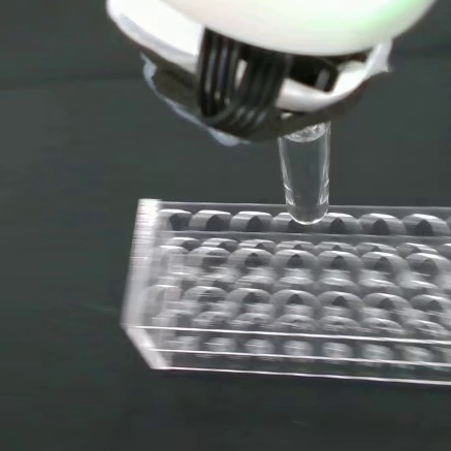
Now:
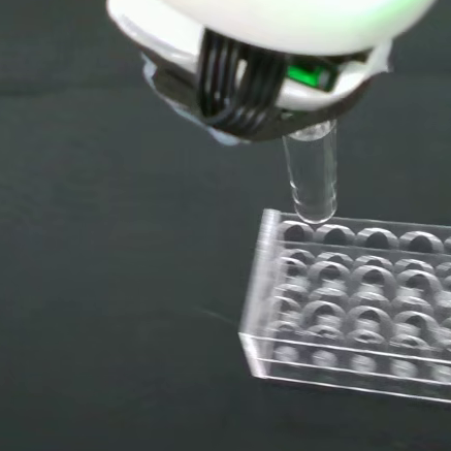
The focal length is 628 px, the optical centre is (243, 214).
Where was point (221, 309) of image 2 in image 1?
[110, 303]
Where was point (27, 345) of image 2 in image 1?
out of view
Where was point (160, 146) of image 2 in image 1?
[45, 145]
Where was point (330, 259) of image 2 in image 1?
[219, 245]
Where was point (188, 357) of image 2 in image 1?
[77, 355]
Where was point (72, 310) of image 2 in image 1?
out of view
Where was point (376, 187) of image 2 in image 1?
[260, 172]
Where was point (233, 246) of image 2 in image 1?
[121, 240]
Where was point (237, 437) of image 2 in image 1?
[128, 428]
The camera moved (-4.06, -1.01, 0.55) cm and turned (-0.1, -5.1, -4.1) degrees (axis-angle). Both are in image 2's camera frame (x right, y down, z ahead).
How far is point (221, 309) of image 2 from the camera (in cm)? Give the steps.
Same point in image 1: (110, 303)
Lens distortion: small
Without the rotation = (110, 303) rotated by (0.1, 5.1, 4.1) degrees = (162, 293)
Parallax in x = 162 - 221 = -59 px
Pixels from centre = 162 - 243 = -81 px
Depth = (focal length * move right - pixels from centre * move ahead) / parallax = (628 * (-4.06) - (-81) * 0.55) / (-59) = (-2549.68 - (-44.55)) / (-59) = -2505.13 / (-59) = 42.5 cm
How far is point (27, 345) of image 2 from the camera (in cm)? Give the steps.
Same point in image 1: out of view, so can't triangulate
Depth ~ 43.1 cm
